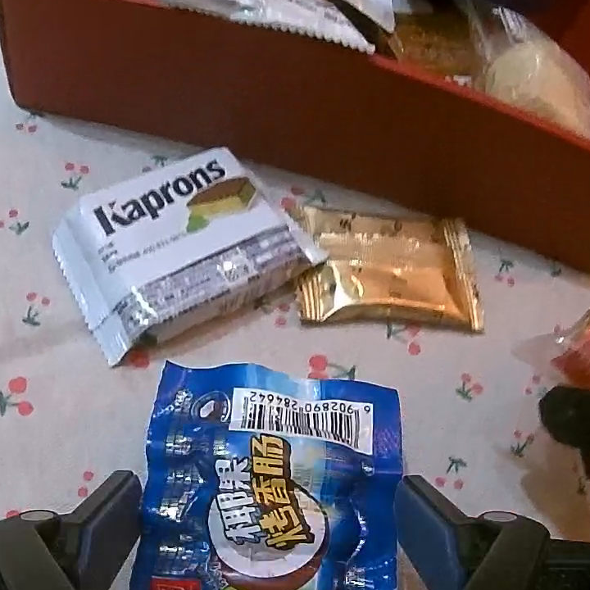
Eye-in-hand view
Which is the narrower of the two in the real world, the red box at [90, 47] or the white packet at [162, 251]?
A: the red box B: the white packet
B
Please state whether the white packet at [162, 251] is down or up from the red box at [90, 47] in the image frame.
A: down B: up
A
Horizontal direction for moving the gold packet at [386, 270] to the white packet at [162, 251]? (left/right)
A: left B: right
A
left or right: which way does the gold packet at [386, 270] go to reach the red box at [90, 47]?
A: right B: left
B
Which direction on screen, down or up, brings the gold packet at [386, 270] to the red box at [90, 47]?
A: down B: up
B
